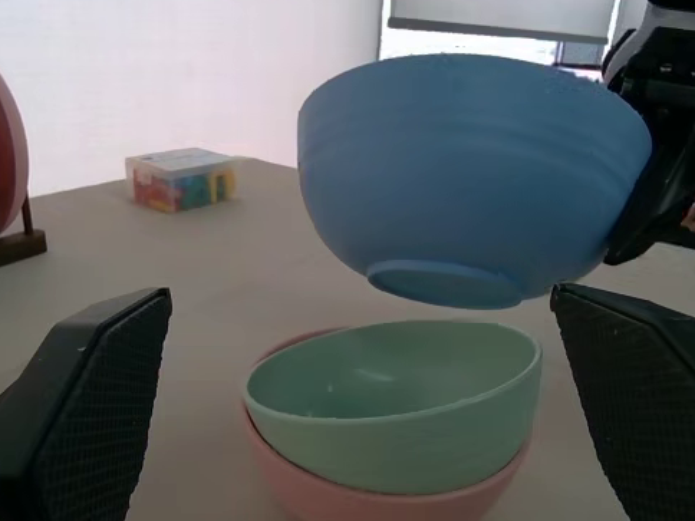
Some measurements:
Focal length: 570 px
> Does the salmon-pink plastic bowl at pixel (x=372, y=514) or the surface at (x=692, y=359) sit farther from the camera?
That's the salmon-pink plastic bowl at pixel (x=372, y=514).
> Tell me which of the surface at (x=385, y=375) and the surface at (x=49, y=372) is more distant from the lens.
The surface at (x=385, y=375), by depth.
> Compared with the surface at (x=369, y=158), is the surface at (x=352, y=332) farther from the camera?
Yes
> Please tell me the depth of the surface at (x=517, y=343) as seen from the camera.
Maybe 256 millimetres.
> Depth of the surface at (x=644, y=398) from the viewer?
The depth is 77 millimetres.
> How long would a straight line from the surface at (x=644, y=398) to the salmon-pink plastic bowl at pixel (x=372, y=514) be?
They're about 151 millimetres apart.
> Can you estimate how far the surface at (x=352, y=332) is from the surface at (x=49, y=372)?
That's roughly 240 millimetres.
